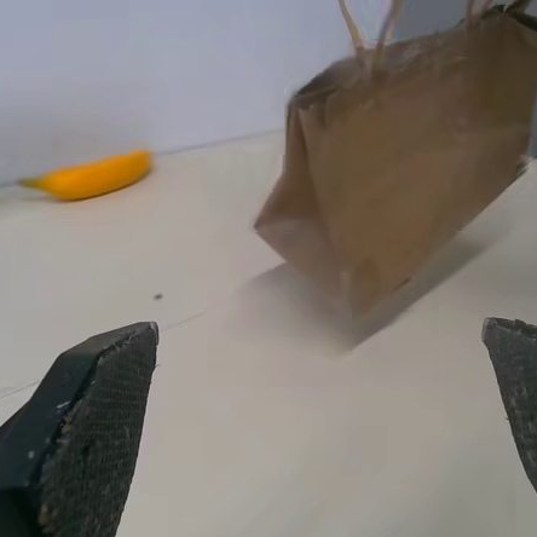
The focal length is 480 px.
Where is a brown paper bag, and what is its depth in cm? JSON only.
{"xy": [406, 182], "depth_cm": 29.0}
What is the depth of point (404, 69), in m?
0.262
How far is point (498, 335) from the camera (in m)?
0.096
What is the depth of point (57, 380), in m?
0.070
